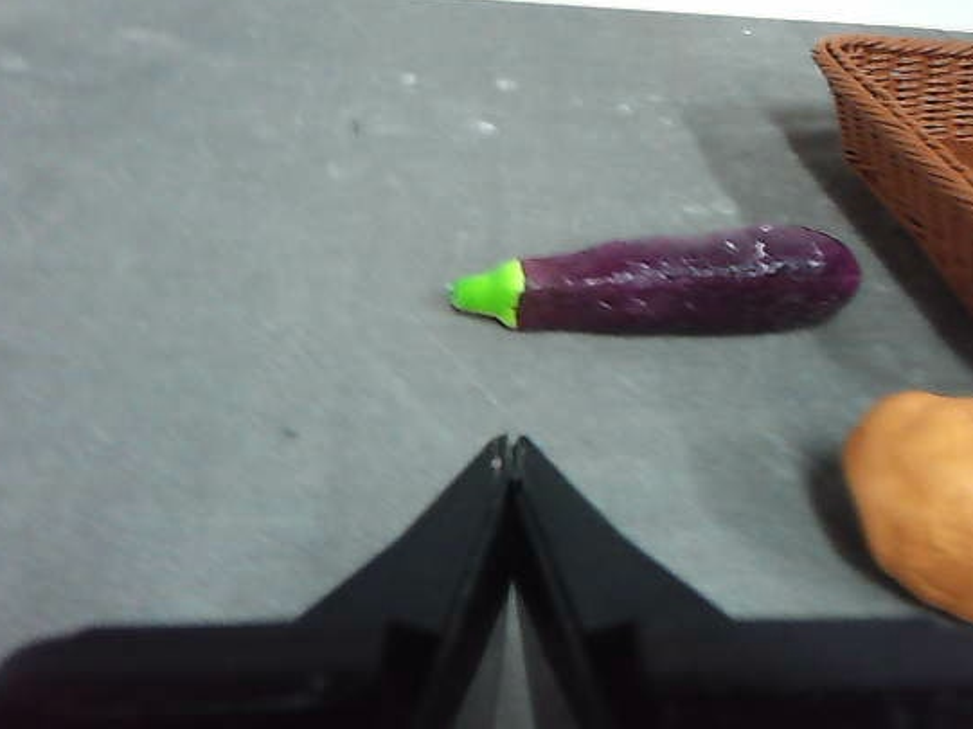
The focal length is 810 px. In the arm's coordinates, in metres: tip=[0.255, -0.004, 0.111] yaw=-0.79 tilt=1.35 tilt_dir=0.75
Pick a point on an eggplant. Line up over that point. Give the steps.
Eggplant: at (687, 281)
Where the gripper would land: below the image
Offset right in the image ≈ 0.080 m
Offset up in the image ≈ 0.177 m
Image right, in the arm's axes = (cos(yaw), sin(yaw)) = (cos(-0.79), sin(-0.79)) = (0.704, -0.710)
Image up, in the arm's axes = (-sin(yaw), cos(yaw)) = (0.710, 0.704)
Move = offset right · image right + offset up · image up = 0.080 · (0.704, -0.710) + 0.177 · (0.710, 0.704) = (0.182, 0.068) m
Target = tip + move = (0.255, -0.004) + (0.182, 0.068) = (0.437, 0.064) m
Distance to move = √(0.182² + 0.068²) = 0.194 m
Lined up before moving (within 0.02 m)? 0.194 ≥ 0.02, so no
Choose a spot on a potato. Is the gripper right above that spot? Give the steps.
Potato: at (968, 504)
Where the gripper would land: below the image
Offset right in the image ≈ 0.130 m
Offset up in the image ≈ 0.056 m
Image right, in the arm's axes = (cos(yaw), sin(yaw)) = (cos(-0.79), sin(-0.79)) = (0.704, -0.710)
Image up, in the arm's axes = (-sin(yaw), cos(yaw)) = (0.710, 0.704)
Move = offset right · image right + offset up · image up = 0.130 · (0.704, -0.710) + 0.056 · (0.710, 0.704) = (0.131, -0.053) m
Target = tip + move = (0.255, -0.004) + (0.131, -0.053) = (0.386, -0.057) m
Distance to move = √(0.131² + (-0.053)²) = 0.141 m
Lined up (within 0.02 m)? 0.141 ≥ 0.02, so no
